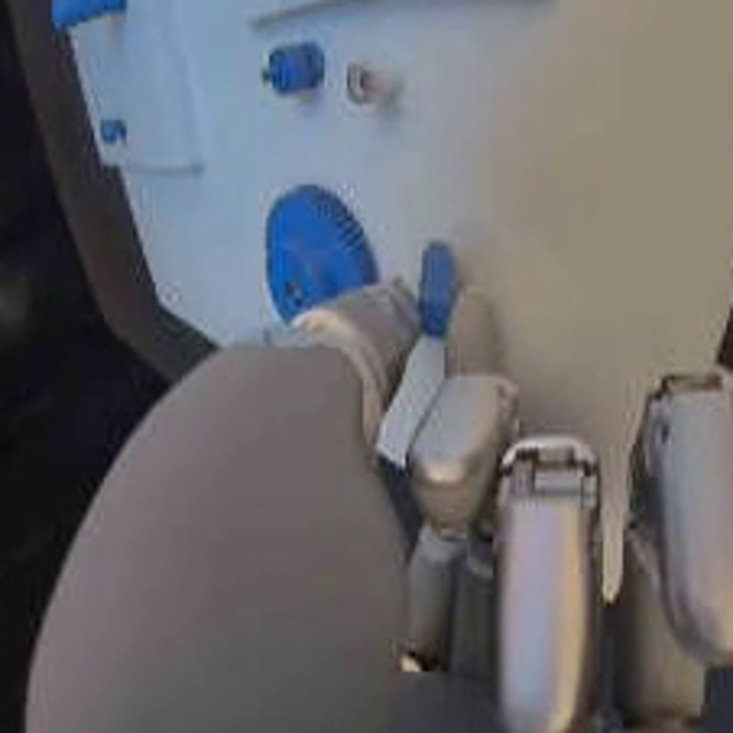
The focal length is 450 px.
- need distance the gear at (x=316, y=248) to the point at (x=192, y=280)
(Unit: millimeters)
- 167 millimeters
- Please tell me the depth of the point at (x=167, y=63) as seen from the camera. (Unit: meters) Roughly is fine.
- 0.19 meters
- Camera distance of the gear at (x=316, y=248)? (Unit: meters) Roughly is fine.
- 0.16 meters
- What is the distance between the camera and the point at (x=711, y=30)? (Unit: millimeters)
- 64 millimeters
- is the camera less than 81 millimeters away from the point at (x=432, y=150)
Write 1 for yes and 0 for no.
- 0
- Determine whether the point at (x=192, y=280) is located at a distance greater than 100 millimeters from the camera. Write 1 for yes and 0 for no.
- 1
